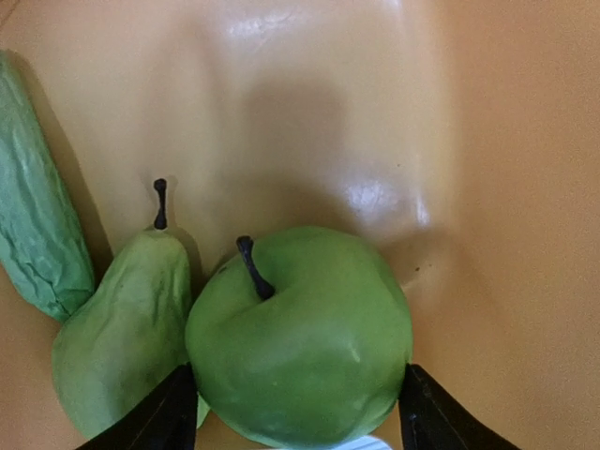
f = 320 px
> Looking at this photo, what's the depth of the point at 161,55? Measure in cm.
9.6 cm.
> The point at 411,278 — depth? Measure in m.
0.143 m.
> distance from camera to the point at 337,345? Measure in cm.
7.4 cm.
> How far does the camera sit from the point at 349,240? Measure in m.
0.096 m.
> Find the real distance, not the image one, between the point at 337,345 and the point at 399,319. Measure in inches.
0.9 in.
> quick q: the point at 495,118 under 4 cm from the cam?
No.
